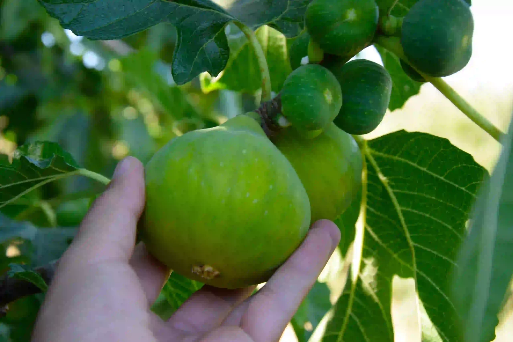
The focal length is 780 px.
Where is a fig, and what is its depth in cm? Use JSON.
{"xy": [223, 205], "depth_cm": 27.0}
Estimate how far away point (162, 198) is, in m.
0.280
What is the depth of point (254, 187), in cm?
27.2
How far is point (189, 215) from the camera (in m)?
0.271
